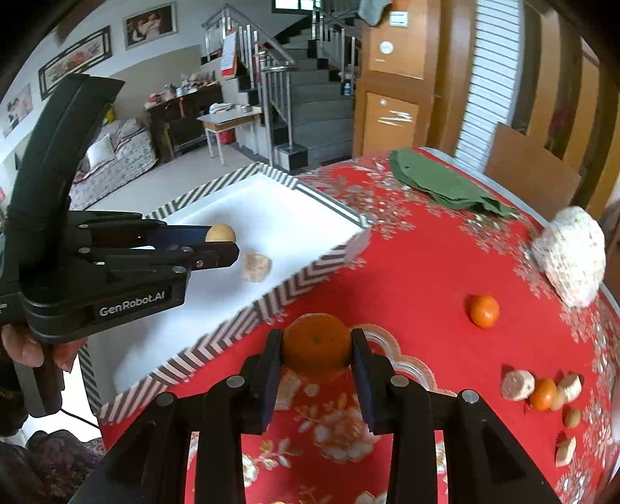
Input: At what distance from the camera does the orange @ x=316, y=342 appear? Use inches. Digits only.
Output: 4.0
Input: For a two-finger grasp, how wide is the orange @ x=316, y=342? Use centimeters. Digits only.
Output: 3.1
